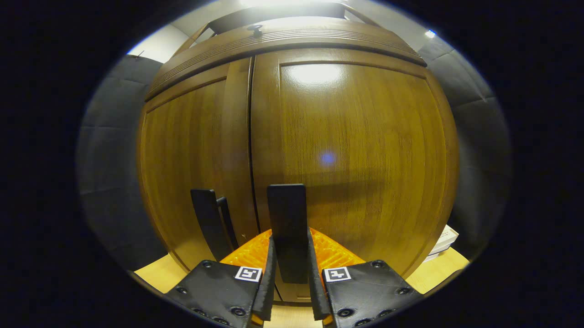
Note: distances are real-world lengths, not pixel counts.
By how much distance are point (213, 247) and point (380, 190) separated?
0.18 meters

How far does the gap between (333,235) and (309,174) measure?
0.273 feet

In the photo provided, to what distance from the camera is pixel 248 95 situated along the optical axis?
0.14 meters

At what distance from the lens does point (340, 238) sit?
0.14 metres

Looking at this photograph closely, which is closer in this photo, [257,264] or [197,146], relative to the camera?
[257,264]

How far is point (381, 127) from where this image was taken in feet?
0.41

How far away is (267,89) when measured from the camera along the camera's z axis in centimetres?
13.4

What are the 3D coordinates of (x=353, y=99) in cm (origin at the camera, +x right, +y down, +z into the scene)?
(6.1, -7.8, 12.6)

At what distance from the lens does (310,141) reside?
0.14 metres

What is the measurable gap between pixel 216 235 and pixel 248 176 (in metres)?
0.07

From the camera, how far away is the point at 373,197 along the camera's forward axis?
0.439 ft

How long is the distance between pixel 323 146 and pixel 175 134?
195mm

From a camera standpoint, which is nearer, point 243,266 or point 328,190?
point 243,266

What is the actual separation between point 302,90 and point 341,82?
4.4 cm

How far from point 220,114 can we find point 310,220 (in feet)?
0.54

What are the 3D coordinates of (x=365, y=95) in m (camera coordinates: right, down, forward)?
(0.076, -0.086, 0.124)

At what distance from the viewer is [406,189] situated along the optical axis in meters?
0.13

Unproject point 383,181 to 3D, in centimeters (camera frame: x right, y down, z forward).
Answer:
(9.4, 1.6, 13.1)

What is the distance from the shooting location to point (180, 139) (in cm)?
15.0

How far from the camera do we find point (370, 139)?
0.421 ft

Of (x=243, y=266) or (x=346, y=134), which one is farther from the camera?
(x=346, y=134)
